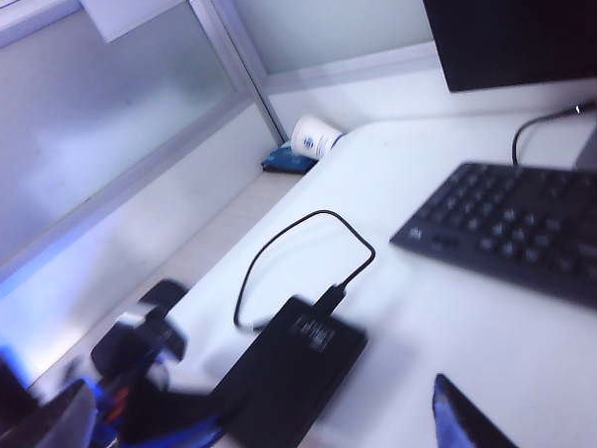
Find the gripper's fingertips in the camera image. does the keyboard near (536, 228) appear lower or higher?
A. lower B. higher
B
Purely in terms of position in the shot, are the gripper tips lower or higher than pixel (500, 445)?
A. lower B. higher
B
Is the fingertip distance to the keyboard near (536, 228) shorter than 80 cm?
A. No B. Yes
B
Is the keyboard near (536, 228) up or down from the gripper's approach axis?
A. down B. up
A
